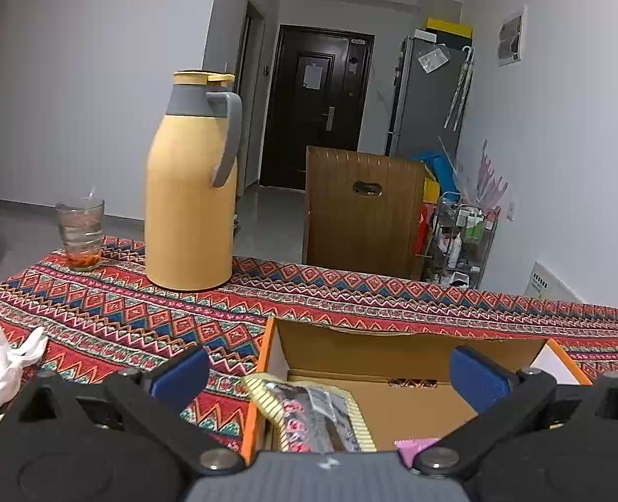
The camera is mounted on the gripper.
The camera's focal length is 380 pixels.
(1) I need the actual distance from the yellow thermos jug at (193,187) to the striped snack packet at (311,416), not the on-screen one. Use cm. Answer in JSON.
Solution: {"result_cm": 35.6}
(2) How far into the scene is the open cardboard box at (412,348), counting from the camera? Use cm. Answer in JSON.
Solution: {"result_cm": 37.7}
(3) distance camera the striped snack packet at (311,416)
Use cm. Answer in JSON.
Solution: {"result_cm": 22.6}
(4) How far from the spot at pixel (118,5) is the open cardboard box at (412,348)? Use cm. Answer in JSON.
Solution: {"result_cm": 317.5}
(5) Compute the depth of the spot at pixel (288,106) in camera coordinates. Use cm. Answer in JSON.
Solution: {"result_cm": 459.2}
(6) Need depth of the yellow thermos jug at (193,187) from the camera. Use cm. Answer in JSON.
Solution: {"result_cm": 48.3}
